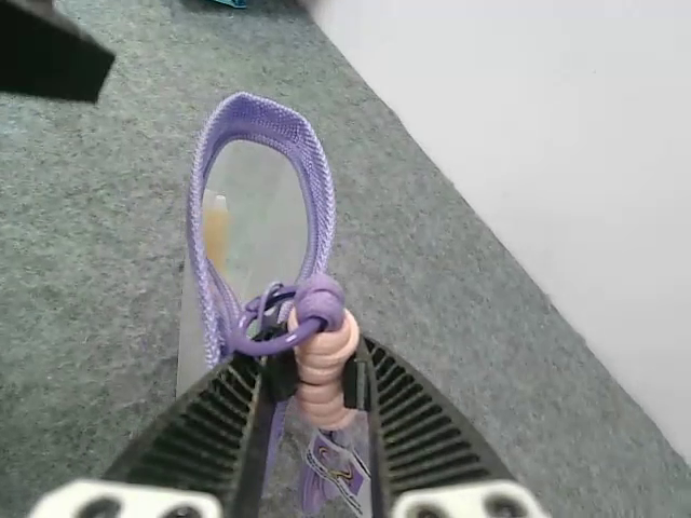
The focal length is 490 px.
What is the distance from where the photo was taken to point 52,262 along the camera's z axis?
0.310 meters

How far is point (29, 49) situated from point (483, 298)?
0.399 m

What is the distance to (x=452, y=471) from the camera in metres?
0.082

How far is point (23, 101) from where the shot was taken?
0.363 m

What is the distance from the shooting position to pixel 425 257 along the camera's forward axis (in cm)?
44.8

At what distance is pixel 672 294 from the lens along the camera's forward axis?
423mm

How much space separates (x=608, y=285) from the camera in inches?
18.14

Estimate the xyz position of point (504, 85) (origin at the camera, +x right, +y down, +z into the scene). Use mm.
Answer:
(141, -165, 463)

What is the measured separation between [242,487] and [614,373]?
1.549ft

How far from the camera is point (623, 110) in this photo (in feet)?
1.317

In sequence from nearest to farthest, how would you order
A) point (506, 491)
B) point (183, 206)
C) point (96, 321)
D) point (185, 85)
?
point (506, 491), point (96, 321), point (183, 206), point (185, 85)

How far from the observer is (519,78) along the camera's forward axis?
0.450 metres

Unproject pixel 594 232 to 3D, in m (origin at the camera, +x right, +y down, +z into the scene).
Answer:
(0.221, -0.025, 0.453)

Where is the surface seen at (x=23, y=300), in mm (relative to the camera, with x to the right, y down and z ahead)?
(-199, 24, 292)

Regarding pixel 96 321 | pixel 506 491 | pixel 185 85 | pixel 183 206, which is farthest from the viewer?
pixel 185 85

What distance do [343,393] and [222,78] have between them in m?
0.421

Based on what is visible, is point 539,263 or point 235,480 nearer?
point 235,480

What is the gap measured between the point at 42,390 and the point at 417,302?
0.271 m

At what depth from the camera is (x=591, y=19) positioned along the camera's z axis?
39.5cm

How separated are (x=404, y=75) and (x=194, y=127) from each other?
0.241 metres

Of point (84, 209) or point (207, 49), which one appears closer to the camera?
point (84, 209)

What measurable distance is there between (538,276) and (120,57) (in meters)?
0.443

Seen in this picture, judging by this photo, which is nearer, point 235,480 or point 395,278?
point 235,480
